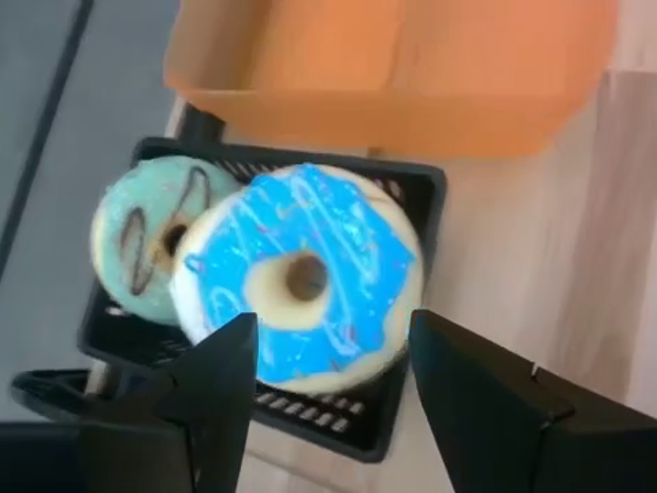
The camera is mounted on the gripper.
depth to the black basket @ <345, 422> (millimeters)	171
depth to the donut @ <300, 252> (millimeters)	159
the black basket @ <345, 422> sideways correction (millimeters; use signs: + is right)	+8
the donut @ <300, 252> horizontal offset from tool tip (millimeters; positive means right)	-10
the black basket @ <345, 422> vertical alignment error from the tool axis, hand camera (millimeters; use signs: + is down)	+66
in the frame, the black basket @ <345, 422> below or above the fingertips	below
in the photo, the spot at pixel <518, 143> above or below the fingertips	above
